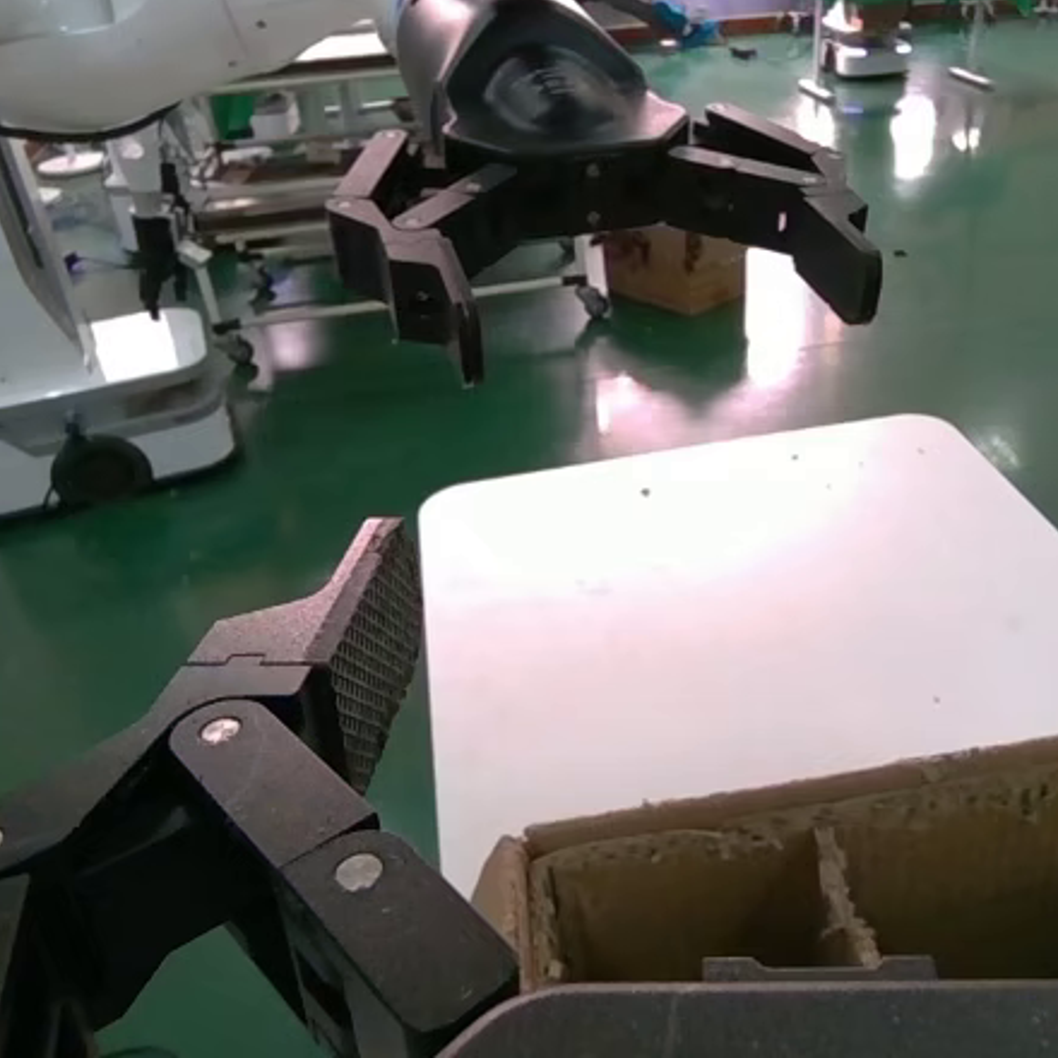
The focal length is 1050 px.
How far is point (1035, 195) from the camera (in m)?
3.961
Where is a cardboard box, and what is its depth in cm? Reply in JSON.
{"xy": [674, 270], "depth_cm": 300.0}
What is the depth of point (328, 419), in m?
2.566
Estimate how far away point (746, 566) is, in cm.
95.2
